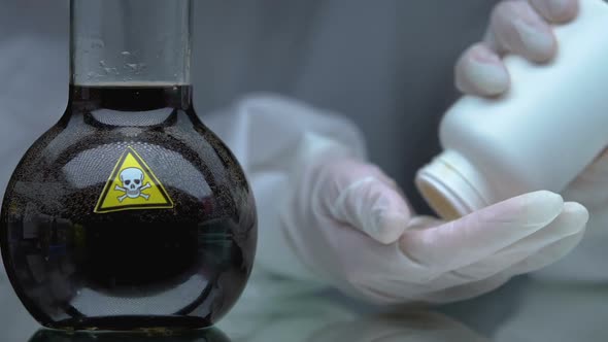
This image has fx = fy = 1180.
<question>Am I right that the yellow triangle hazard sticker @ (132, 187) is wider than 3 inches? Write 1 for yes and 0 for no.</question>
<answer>0</answer>
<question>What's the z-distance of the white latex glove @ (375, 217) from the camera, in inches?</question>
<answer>22.5</answer>
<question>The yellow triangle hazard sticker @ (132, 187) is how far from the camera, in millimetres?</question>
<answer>490</answer>
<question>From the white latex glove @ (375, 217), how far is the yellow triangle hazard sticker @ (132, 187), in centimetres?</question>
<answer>13.5</answer>
